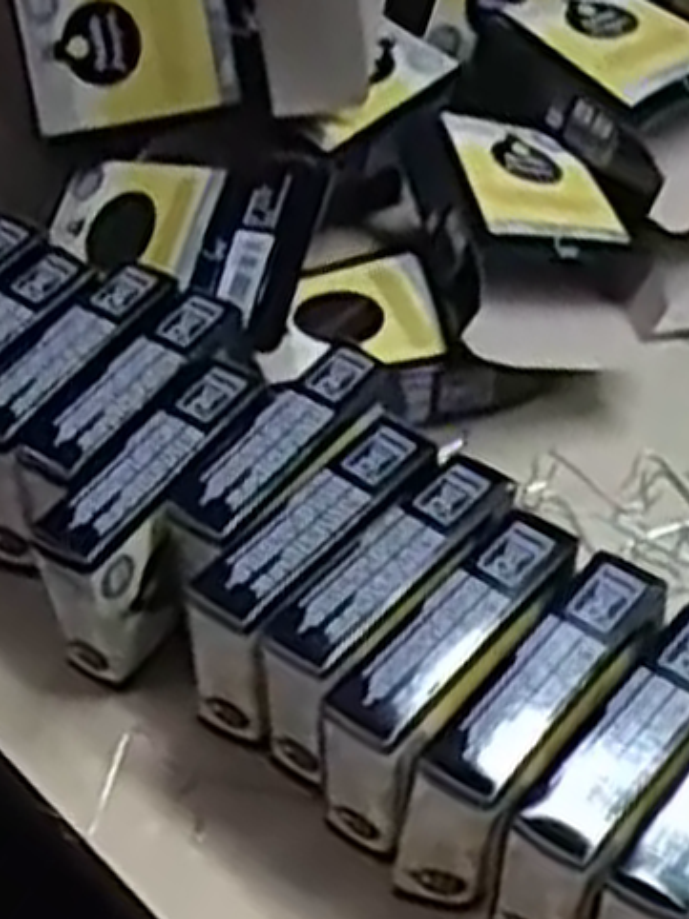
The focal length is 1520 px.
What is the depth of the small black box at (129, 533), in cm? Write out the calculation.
Edges: (210, 359), (94, 680)
Physical size ≈ 8.9 cm
Size in the image = sqrt((210 - 94)^2 + (680 - 359)^2) = 341 px
Distance = focal length * physical size / size in the image = 1520 * 8.9 / 341 = 39.7 cm
